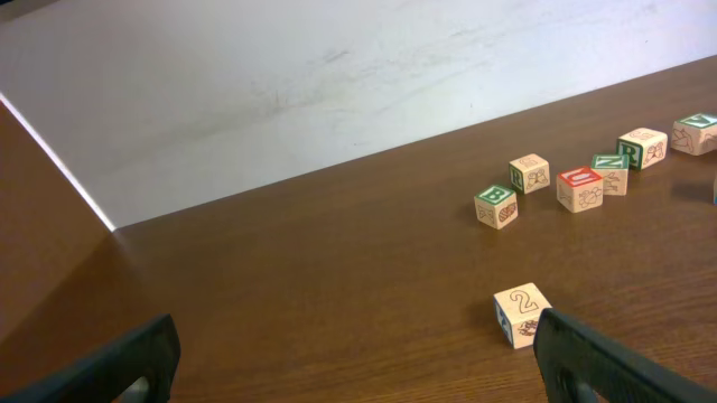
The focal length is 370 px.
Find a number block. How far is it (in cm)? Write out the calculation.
Location: (529, 168)
Opposite edges: (524, 156), (535, 189)
Span in the image = sqrt((535 - 524)^2 + (189 - 156)^2) = 35 px
Real span ≈ 3.9 cm
Distance = focal length * real span / span in the image = 370 * 3.9 / 35 = 41.2 cm
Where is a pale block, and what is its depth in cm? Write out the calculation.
Location: (496, 200)
Opposite edges: (492, 186), (500, 228)
Span in the image = sqrt((500 - 492)^2 + (228 - 186)^2) = 43 px
Real span ≈ 4.4 cm
Distance = focal length * real span / span in the image = 370 * 4.4 / 43 = 37.9 cm
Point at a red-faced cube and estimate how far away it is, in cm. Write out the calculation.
Location: (578, 183)
Opposite edges: (578, 168), (581, 211)
Span in the image = sqrt((581 - 578)^2 + (211 - 168)^2) = 43 px
Real span ≈ 4.2 cm
Distance = focal length * real span / span in the image = 370 * 4.2 / 43 = 36.1 cm
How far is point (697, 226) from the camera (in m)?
0.30
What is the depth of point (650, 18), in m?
0.52
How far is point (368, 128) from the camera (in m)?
0.61
